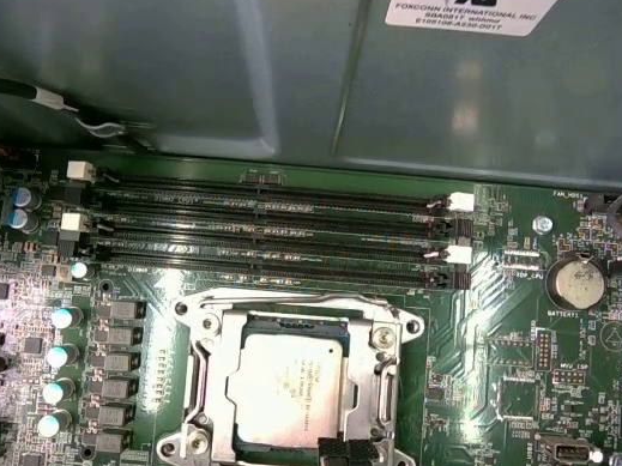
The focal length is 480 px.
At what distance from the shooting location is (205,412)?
0.18 metres

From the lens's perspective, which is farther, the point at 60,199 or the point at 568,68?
the point at 60,199

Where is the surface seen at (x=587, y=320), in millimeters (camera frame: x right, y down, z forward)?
(115, 36, 194)

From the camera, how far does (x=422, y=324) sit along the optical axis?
0.19 meters

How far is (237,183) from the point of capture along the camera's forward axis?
19.6 centimetres

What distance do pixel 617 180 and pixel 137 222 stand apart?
197 millimetres

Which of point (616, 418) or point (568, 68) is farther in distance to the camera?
point (616, 418)

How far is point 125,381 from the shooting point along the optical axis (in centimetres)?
18.0

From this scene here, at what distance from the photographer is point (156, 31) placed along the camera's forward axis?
0.12 meters

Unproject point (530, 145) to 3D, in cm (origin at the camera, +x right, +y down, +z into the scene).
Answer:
(7.5, -3.0, 16.4)

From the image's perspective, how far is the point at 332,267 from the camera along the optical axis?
193 millimetres

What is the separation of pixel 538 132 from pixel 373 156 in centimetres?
6.0

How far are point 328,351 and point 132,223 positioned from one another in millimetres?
95

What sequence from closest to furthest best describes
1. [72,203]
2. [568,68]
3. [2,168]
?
[568,68], [72,203], [2,168]

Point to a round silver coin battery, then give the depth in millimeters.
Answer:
(578, 282), 190 millimeters

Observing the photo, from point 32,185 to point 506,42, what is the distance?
185 mm

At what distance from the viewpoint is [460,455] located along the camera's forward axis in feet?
0.61

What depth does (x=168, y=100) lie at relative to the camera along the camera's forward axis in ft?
0.52
